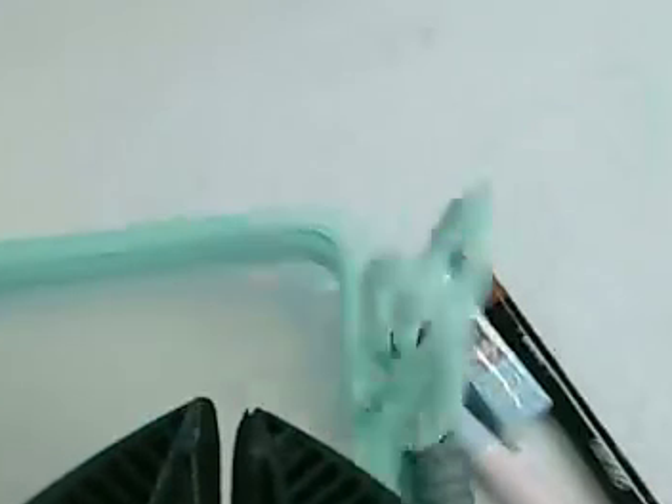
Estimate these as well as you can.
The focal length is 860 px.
(1) Figure out whether the point at <191, 287> or the brown-capped black pen at <613, 462> is nearer the camera. Answer in a sentence.
Solution: From the camera's viewpoint, the closer of the brown-capped black pen at <613, 462> and the point at <191, 287> is the brown-capped black pen at <613, 462>.
(2) Please estimate how far the brown-capped black pen at <613, 462> lies from the point at <191, 287>. Answer in a sentence.
Solution: The estimated distance from the point at <191, 287> to the brown-capped black pen at <613, 462> is 0.145 m.
(3) How far back from the lens is the point at <52, 157>? Answer in a sentence.
Solution: The distance from the camera to the point at <52, 157> is 0.319 m.
